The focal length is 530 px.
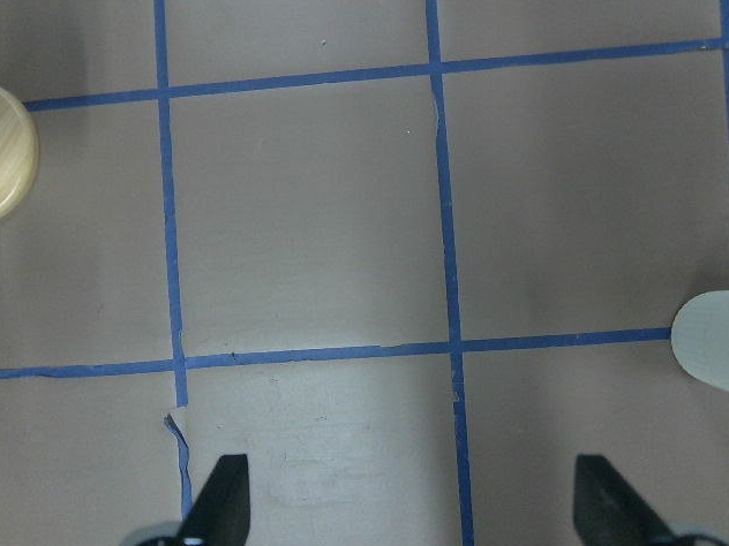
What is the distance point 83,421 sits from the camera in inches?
18.66

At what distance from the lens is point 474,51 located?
1.492 feet

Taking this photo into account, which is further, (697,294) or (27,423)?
(27,423)

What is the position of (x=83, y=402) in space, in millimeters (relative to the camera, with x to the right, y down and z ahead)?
(-249, 115, 474)

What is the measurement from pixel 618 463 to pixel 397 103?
0.357m

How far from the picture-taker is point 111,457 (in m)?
0.472

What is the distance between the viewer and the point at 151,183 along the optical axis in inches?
18.60

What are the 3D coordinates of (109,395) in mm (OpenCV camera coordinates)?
(-226, 109, 473)

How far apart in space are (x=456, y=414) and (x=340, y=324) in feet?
0.408

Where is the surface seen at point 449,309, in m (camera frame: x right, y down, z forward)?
(0.072, 0.031, 0.454)

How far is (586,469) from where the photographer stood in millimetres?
138

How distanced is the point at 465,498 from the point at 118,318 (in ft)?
1.113

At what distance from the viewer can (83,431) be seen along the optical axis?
47.4cm

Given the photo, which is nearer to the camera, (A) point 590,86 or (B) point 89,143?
(A) point 590,86

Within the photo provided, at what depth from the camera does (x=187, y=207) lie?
1.542 ft

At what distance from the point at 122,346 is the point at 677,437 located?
48.1 cm

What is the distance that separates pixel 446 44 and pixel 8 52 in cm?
39.4

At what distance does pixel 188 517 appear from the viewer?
0.373 feet

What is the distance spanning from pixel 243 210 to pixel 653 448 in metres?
0.401

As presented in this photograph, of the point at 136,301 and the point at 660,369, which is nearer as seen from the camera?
the point at 660,369

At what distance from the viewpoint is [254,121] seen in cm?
46.7
